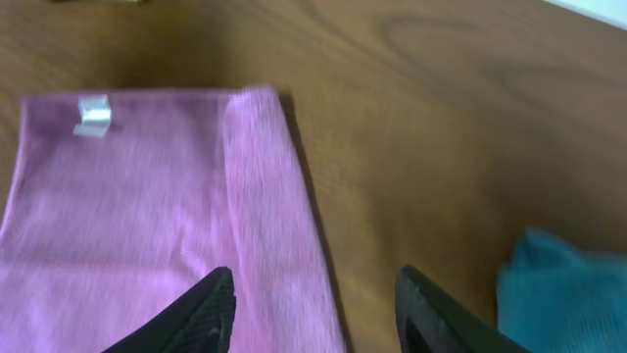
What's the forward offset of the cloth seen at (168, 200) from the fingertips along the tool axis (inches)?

5.3 inches

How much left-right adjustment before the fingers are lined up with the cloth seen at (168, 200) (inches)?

4.2 inches left

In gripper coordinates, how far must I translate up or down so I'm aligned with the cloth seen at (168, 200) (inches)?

1.7 inches down

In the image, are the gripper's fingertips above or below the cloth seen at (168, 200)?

below

